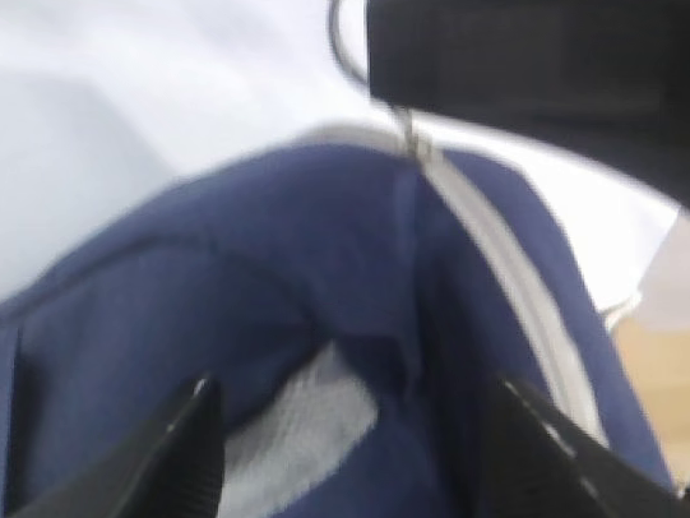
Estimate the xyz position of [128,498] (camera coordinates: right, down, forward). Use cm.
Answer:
(-3.0, 3.3, 8.7)

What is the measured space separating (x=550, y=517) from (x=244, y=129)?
26.3cm

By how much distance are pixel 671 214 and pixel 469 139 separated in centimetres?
19.5

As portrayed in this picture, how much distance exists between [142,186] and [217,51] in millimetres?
84

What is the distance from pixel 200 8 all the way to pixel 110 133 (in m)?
0.084

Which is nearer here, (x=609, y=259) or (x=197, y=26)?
(x=197, y=26)

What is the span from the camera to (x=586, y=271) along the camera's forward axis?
0.430 meters

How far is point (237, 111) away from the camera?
0.324 meters

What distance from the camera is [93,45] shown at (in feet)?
0.974

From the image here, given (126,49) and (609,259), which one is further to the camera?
(609,259)

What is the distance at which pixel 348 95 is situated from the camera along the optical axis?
0.357m

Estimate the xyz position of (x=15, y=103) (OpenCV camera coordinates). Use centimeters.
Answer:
(-14.5, -6.8, 27.8)

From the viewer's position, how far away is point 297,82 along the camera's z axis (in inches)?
13.51

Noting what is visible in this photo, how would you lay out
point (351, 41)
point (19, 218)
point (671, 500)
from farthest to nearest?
point (351, 41), point (19, 218), point (671, 500)

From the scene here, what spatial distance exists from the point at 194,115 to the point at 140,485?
0.251 meters

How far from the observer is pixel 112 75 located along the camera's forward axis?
29.9cm

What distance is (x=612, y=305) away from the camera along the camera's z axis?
0.438 metres

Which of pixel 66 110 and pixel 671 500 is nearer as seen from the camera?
pixel 671 500

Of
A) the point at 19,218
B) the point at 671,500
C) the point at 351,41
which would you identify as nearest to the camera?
the point at 671,500

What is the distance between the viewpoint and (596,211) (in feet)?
1.453

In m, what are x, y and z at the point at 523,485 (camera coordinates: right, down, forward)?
(0.030, 0.038, 0.106)

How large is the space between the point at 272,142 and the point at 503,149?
0.163 meters

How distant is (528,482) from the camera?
4.13 inches
